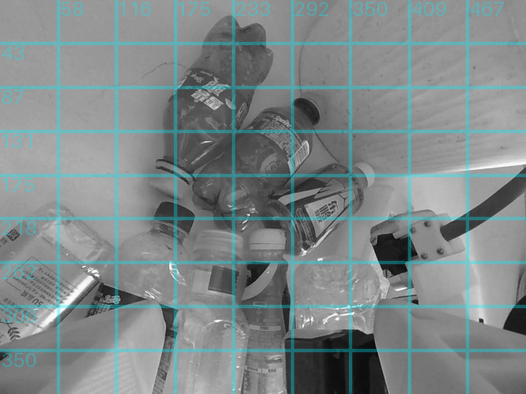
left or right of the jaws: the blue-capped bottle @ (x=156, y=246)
left
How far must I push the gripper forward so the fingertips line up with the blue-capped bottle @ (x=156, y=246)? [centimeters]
12.3
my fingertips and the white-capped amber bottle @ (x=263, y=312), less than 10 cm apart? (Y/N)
N
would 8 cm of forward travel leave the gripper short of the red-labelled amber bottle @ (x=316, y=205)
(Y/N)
Y
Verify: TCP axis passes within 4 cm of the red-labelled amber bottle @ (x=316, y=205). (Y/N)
N
